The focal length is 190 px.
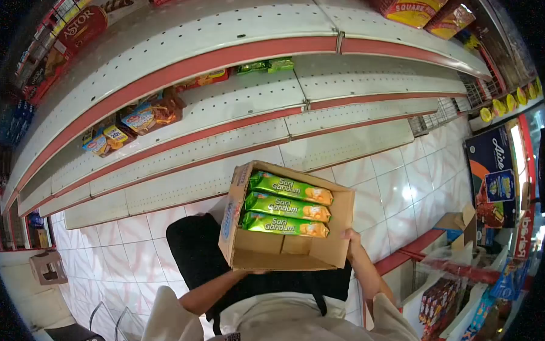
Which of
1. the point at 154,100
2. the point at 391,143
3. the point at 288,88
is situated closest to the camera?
the point at 154,100

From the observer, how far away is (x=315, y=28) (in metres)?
0.17

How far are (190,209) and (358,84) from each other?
98.9cm

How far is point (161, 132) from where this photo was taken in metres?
0.34

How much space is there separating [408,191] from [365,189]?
1.408 ft

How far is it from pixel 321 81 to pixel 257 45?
0.25 metres

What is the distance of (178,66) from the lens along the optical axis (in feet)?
0.55

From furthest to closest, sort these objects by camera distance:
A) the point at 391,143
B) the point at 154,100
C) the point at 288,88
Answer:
the point at 391,143 > the point at 288,88 > the point at 154,100

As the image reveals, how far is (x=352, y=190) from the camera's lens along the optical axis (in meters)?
0.40

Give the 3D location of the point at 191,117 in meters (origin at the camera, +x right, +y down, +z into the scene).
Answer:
(-0.170, -0.112, 0.354)

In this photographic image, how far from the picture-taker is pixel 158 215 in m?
0.95

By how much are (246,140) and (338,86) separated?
335mm

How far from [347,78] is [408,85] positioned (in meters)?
0.22

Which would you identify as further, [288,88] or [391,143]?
[391,143]

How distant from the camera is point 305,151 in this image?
883mm

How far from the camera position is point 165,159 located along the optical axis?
569 millimetres

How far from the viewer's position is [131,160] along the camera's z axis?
364 millimetres

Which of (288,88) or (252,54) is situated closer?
(252,54)

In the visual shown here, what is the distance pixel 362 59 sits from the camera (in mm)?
390

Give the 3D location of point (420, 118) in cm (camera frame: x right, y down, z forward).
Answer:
(118.1, -41.0, 109.5)

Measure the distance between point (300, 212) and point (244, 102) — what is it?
262 millimetres

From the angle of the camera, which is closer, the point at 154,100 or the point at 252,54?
the point at 252,54

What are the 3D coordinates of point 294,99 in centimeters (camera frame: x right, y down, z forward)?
(4.7, -14.8, 37.2)
